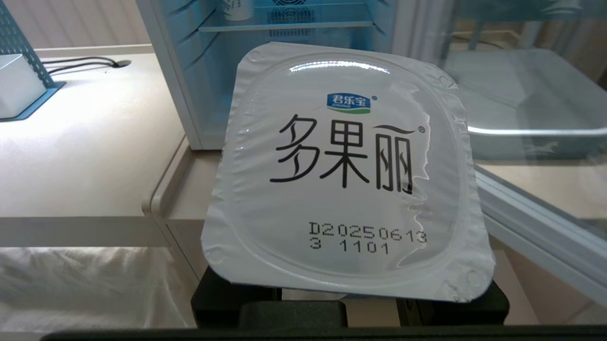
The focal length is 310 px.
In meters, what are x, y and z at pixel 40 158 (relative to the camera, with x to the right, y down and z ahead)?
(-0.526, -0.027, 0.609)

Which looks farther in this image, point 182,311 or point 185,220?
point 182,311

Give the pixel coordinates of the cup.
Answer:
(346, 171)

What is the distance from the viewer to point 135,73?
885 mm

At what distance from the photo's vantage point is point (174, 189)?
51.4 cm

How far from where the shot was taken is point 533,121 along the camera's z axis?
61.6 cm

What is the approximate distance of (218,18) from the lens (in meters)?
0.546

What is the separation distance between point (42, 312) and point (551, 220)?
120.5 cm

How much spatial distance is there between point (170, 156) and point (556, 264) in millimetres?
576

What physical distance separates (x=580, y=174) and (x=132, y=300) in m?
1.045

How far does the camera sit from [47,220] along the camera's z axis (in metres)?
0.499

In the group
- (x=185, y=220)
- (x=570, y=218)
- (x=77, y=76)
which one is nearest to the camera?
(x=570, y=218)

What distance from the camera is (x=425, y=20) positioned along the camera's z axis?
1.145 ft

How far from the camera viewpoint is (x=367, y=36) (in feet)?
1.714

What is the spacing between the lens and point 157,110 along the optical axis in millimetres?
721

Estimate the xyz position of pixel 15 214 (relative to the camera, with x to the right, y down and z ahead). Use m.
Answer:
(-0.470, 0.069, 0.499)

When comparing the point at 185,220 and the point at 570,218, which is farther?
the point at 185,220

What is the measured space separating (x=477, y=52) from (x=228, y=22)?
0.623m
